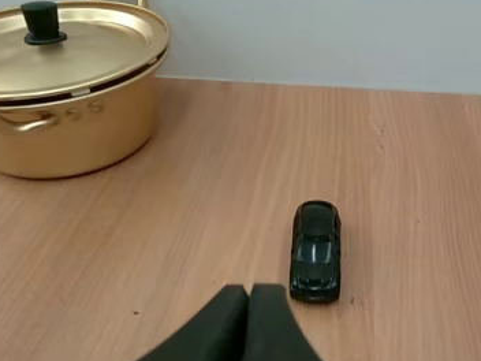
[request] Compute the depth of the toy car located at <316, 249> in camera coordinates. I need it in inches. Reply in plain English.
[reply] In this image, the depth of the toy car located at <316, 249> is roughly 11.1 inches.
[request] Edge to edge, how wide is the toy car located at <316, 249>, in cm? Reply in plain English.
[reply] For the toy car located at <316, 249>, the width is 2.6 centimetres.
